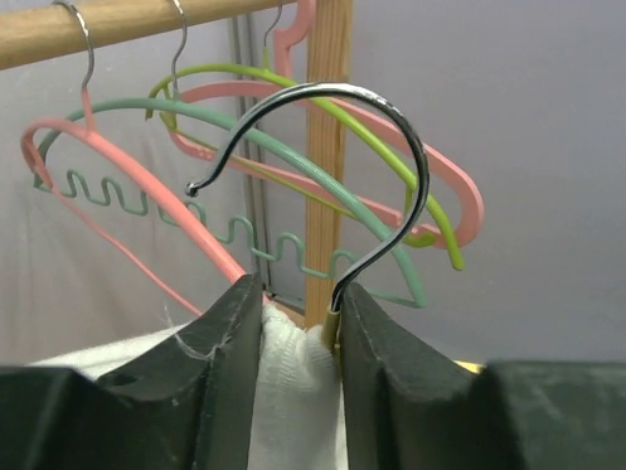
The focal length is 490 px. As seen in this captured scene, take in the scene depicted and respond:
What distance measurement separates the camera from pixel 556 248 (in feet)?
2.23

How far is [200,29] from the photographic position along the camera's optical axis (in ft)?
2.24

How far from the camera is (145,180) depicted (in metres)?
0.29

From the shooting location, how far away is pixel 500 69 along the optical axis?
60.6 cm

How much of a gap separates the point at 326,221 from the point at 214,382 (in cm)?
55.4

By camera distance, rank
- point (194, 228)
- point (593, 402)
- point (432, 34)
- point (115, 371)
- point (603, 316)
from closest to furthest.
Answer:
point (593, 402)
point (115, 371)
point (194, 228)
point (432, 34)
point (603, 316)

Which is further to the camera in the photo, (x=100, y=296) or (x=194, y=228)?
(x=100, y=296)

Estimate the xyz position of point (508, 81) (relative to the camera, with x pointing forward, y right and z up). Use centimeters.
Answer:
(60.8, 24.1, 19.0)

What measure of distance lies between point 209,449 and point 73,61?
0.57 metres

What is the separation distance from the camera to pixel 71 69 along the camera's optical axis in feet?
1.75

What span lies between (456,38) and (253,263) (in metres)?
0.55

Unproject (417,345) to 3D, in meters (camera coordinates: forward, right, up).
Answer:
(0.093, 0.020, -0.021)

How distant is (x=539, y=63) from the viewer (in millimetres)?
581

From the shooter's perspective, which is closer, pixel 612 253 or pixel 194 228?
pixel 194 228

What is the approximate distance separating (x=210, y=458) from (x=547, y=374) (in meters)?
0.05

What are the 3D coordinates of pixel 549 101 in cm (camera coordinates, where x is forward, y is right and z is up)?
(59.6, 28.6, 16.1)

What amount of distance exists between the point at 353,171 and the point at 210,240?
529 millimetres

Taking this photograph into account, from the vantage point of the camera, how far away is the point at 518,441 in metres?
0.03

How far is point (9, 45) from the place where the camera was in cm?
25.7

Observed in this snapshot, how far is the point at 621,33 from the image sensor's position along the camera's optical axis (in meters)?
0.53

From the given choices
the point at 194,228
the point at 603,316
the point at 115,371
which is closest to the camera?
the point at 115,371

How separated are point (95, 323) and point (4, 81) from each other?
0.32 metres
